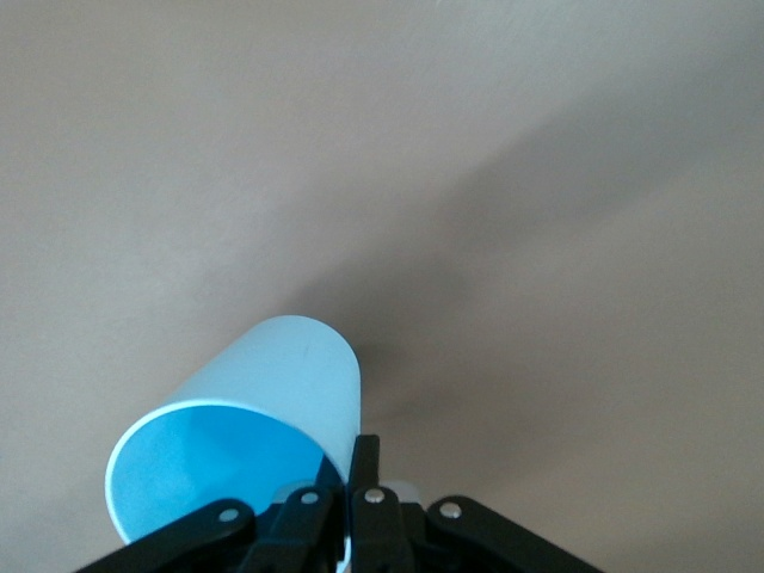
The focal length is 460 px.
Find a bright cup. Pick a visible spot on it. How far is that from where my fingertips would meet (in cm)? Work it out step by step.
Where the fingertips would meet: pixel (354, 456), depth ≈ 16.4 cm
Bright cup: pixel (253, 423), depth ≈ 20.5 cm
Ahead = object depth - fingertip depth = 20.5 - 16.4 = 4.1 cm
Right of the fingertips ≈ -4.8 cm
Down from the fingertips ≈ 0.0 cm
Total distance = √(ahead² + right² + down²) = √(4.1² + (-4.8)² + 0.0²) = 6.3 cm
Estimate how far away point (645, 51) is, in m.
0.288
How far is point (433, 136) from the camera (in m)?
0.320
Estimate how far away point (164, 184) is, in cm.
35.1
